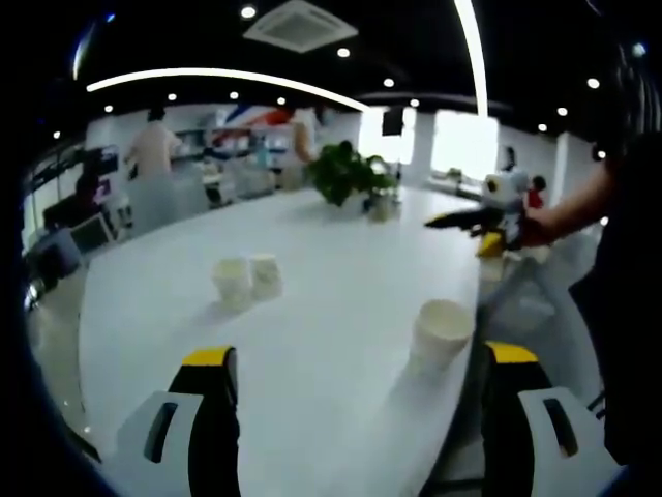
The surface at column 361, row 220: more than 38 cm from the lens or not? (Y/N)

Y

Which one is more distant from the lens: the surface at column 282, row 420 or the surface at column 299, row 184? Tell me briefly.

The surface at column 299, row 184, by depth.

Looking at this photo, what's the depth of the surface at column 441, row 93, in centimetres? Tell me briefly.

I'd say 341 cm.

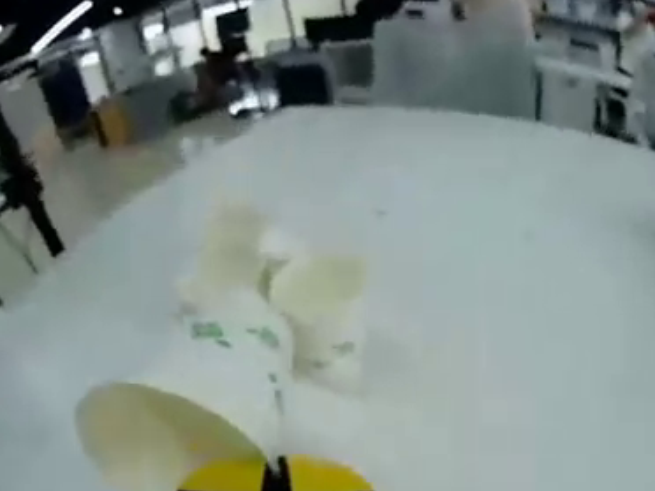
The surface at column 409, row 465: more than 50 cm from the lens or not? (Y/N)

N

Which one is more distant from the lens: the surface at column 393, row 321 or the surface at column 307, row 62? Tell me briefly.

The surface at column 307, row 62, by depth.

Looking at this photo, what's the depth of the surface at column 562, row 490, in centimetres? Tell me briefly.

I'd say 17 cm.

